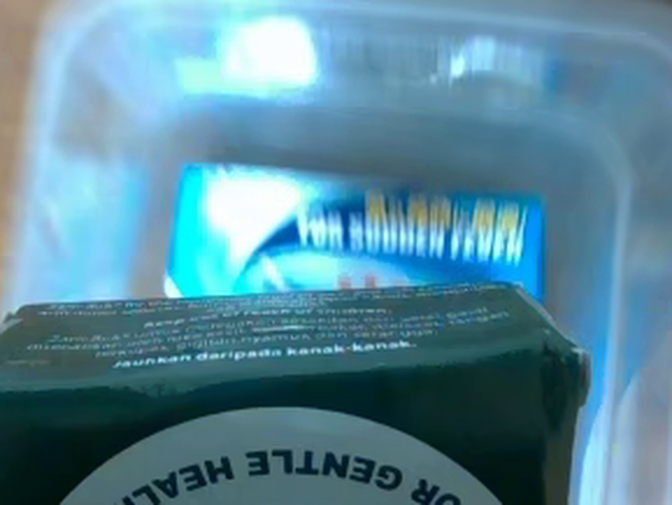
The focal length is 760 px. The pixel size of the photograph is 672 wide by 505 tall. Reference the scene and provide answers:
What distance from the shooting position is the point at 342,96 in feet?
0.824

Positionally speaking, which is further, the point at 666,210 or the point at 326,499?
the point at 666,210

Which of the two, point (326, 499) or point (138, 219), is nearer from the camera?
point (326, 499)

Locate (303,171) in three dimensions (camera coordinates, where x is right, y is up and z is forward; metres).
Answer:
(-0.011, 0.026, 0.247)

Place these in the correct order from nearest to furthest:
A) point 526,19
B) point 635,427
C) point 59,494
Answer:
point 59,494
point 635,427
point 526,19

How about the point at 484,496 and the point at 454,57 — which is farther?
the point at 454,57

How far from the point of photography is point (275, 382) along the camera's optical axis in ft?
0.224

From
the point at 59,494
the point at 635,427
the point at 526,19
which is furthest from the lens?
the point at 526,19

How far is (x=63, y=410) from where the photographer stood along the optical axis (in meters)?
0.067

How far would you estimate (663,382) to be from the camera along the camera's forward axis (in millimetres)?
236

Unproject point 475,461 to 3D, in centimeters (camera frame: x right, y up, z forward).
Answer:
(1.3, -2.0, 7.1)

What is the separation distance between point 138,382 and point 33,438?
0.011 metres

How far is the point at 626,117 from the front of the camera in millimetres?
249

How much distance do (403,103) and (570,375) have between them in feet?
0.616

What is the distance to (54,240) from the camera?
0.246 m

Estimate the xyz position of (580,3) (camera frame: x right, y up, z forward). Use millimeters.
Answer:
(79, 80, 255)

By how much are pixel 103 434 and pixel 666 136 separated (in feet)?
0.741

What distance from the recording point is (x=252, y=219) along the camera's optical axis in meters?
0.213

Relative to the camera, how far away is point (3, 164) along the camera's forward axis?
25.1cm

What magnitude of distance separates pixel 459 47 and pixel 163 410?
0.210 metres

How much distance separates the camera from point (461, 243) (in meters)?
0.212

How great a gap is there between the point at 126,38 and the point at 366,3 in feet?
0.404

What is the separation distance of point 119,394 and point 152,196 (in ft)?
0.616
